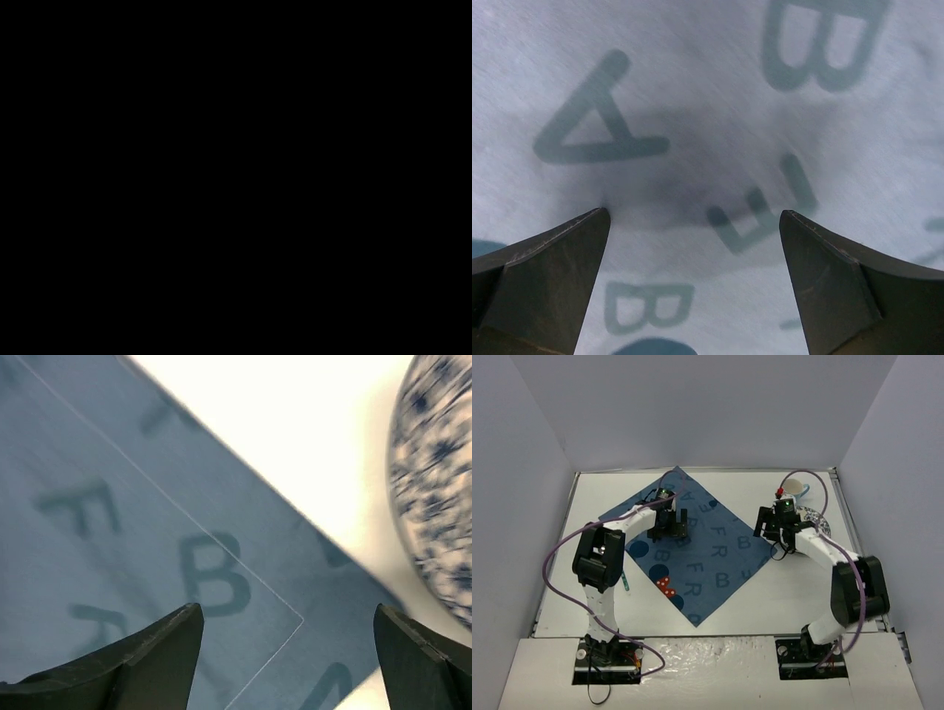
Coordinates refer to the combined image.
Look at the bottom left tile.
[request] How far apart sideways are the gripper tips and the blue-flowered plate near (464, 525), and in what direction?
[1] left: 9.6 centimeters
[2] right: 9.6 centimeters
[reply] 2
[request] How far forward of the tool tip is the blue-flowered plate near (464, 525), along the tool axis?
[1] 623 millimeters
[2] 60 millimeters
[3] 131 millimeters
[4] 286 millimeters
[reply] 2
